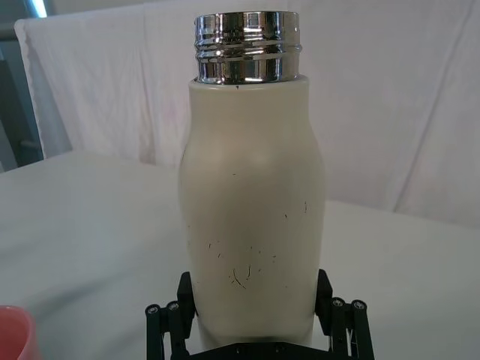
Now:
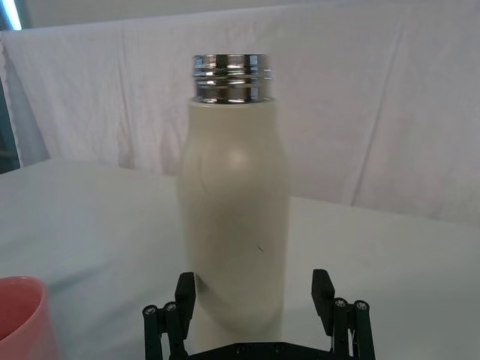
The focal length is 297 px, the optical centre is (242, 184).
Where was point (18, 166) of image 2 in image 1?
[42, 158]
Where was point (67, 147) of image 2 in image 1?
[88, 139]
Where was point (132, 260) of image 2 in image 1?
[147, 271]
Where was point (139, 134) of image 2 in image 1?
[160, 127]
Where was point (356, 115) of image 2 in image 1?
[406, 109]
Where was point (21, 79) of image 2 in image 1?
[44, 69]
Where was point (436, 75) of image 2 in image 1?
out of view
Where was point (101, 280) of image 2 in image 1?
[112, 295]
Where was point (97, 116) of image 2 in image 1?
[117, 107]
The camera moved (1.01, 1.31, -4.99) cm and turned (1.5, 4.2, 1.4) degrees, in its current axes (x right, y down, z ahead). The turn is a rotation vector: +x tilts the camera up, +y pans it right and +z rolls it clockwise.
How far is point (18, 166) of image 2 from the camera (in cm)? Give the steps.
Match in image 1: (42, 158)
Lens distortion: small
Without the rotation = (42, 158) rotated by (-1.5, -4.2, -1.4) degrees = (9, 170)
Parallax in x = 9 - 18 = -9 px, too small to triangulate
Depth ≈ 103.1 cm
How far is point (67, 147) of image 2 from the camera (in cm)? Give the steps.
Match in image 1: (88, 139)
Lens distortion: small
Without the rotation = (88, 139) rotated by (-1.5, -4.2, -1.4) degrees = (59, 149)
Parallax in x = 59 - 67 = -8 px, too small to triangulate
Depth ≈ 81.2 cm
